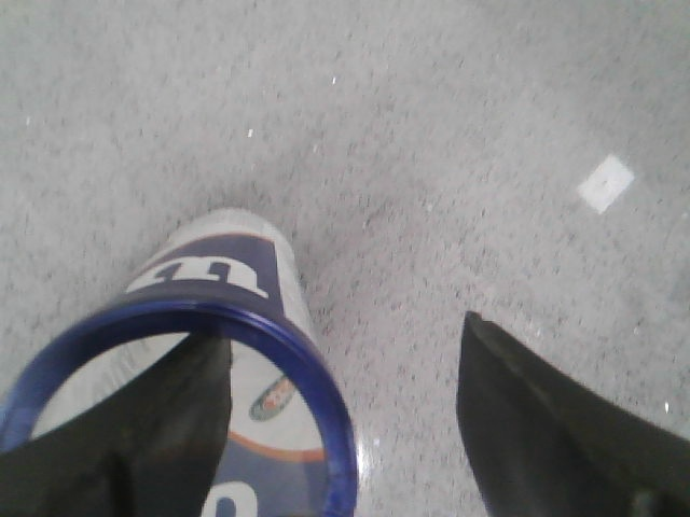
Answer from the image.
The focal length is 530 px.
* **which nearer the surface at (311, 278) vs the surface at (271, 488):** surface at (271, 488)
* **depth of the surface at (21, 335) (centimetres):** 29.5
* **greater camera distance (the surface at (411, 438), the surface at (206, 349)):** surface at (411, 438)
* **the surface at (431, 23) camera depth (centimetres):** 41.5
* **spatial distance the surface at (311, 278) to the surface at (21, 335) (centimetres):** 16.6
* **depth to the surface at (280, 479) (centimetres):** 13.6
